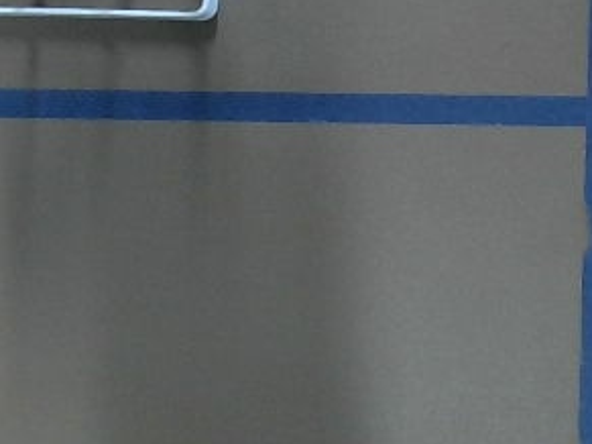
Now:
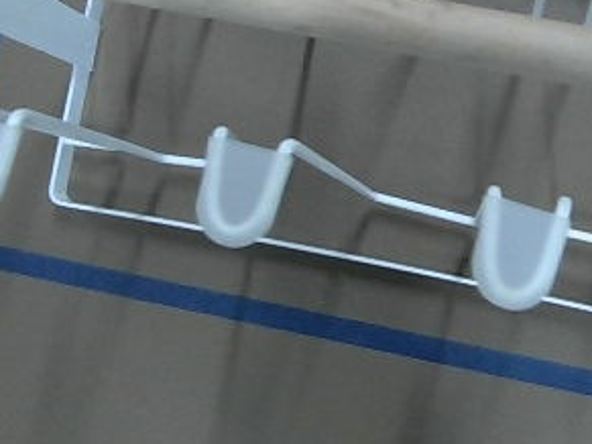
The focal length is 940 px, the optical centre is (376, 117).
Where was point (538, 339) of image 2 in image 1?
[140, 69]
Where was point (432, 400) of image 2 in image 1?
[34, 161]
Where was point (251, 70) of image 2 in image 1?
out of view
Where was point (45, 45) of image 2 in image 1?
out of view
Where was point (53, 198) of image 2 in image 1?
out of view
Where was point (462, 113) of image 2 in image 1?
out of view
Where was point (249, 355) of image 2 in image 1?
out of view
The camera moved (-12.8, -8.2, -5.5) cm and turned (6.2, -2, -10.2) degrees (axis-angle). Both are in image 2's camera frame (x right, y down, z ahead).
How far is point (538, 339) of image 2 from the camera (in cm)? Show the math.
Same point in image 1: (140, 69)
Lens distortion: small
Without the rotation = (140, 69) rotated by (-6.2, 2, 10.2) degrees = (178, 132)
Disparity in x = 178 - 538 = -360 px
Pixels from centre = 178 - 376 = -198 px
Depth = (focal length * move right - pixels from centre * move ahead) / disparity = (940 * (-12.8) - (-198) * (-5.5)) / (-360) = (-12032 - 1089) / (-360) = -13121 / (-360) = 36.4 cm
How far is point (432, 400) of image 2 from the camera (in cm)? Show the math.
Same point in image 1: (34, 161)
Lens distortion: small
Without the rotation = (34, 161) rotated by (-6.2, 2, 10.2) degrees = (57, 204)
Disparity in x = 57 - 432 = -375 px
Pixels from centre = 57 - 376 = -319 px
Depth = (focal length * move right - pixels from centre * move ahead) / disparity = (940 * (-12.8) - (-319) * (-5.5)) / (-375) = (-12032 - 1754.5) / (-375) = -13786.5 / (-375) = 36.8 cm
